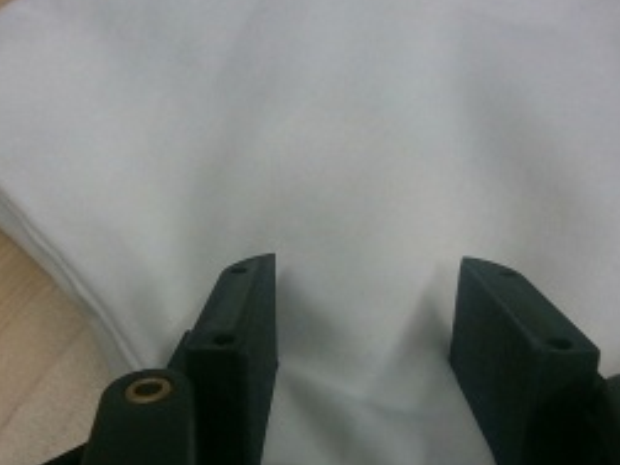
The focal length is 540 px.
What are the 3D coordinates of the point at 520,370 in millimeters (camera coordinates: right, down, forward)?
(29, 19, 72)

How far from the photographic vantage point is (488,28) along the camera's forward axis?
0.149 m

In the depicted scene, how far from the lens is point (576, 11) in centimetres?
15.8

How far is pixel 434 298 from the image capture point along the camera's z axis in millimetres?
98

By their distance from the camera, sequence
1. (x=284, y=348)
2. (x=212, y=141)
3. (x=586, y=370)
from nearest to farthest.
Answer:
(x=586, y=370), (x=284, y=348), (x=212, y=141)

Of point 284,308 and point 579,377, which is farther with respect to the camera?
point 284,308

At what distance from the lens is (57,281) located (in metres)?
0.104

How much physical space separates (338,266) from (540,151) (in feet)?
0.183

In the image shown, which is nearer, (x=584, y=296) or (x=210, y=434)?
(x=210, y=434)

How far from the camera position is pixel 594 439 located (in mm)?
66

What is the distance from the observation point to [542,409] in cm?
6.9

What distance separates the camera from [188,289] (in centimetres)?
9.8

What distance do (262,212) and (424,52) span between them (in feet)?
0.222

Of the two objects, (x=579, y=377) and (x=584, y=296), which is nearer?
(x=579, y=377)

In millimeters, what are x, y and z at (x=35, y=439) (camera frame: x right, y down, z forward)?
(-53, 40, 101)

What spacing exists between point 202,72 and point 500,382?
102 millimetres

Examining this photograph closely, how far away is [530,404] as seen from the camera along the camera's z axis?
0.069 metres

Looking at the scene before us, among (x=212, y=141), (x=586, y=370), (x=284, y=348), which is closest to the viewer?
(x=586, y=370)

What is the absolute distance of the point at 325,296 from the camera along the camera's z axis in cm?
9.7

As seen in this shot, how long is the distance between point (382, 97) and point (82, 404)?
3.77 inches

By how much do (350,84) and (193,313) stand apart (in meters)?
0.070

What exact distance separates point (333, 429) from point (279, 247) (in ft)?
0.117

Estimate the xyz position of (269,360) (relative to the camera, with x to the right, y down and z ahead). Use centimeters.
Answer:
(-0.7, 2.1, 8.5)
